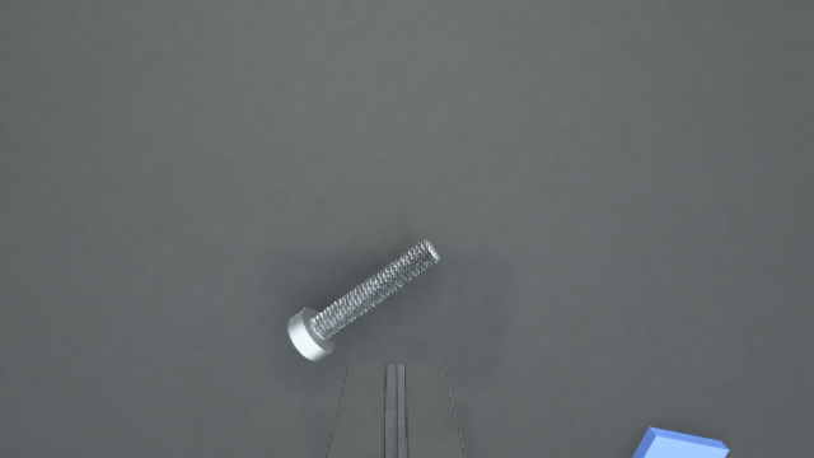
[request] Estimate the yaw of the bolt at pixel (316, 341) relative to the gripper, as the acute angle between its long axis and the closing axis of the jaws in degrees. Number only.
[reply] 37
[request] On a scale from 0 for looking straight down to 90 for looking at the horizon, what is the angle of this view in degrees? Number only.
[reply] 19
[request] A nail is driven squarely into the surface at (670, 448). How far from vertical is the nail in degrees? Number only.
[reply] 0
